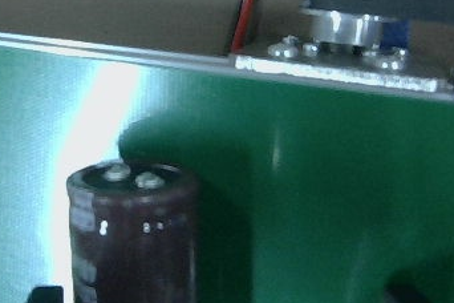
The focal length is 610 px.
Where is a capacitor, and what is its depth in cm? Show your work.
Pixel: (133, 278)
Edge pixels: (71, 277), (195, 276)
Size in pixels = √((195 - 71)² + (277 - 276)²) = 124 px
Physical size ≈ 2.8 cm
Distance = focal length × physical size / size in pixels = 610 × 2.8 / 124 = 13.8 cm
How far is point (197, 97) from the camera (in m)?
0.15
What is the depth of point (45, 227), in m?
0.17
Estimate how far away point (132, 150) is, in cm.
15.9
